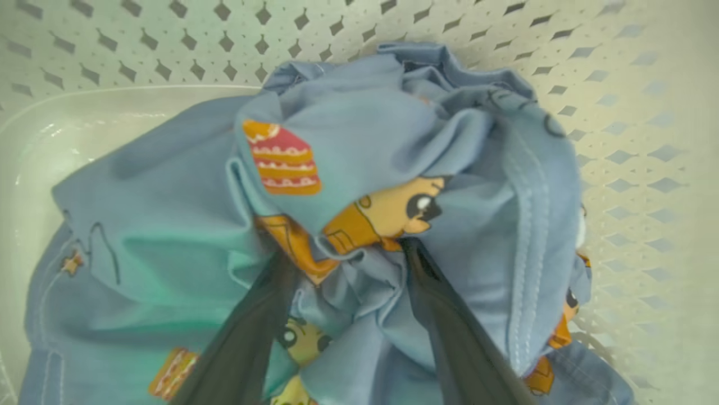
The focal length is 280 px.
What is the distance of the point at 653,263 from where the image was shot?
0.339ft

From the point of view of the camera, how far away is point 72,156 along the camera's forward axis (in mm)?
116

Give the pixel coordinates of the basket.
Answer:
(618,141)

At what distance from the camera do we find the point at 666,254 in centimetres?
9.9

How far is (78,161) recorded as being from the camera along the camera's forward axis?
0.117 meters

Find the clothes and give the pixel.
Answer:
(365, 129)

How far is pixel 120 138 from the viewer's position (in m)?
0.120
